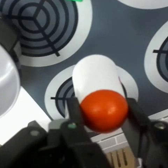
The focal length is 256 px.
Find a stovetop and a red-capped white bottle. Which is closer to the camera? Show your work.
Stovetop: pixel (119, 33), depth ≈ 26.7 cm
Red-capped white bottle: pixel (96, 76), depth ≈ 16.9 cm
Depths: 16.9 < 26.7
Closer: red-capped white bottle
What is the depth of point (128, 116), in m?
0.157
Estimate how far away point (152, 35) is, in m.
0.267
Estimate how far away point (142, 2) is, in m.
0.247
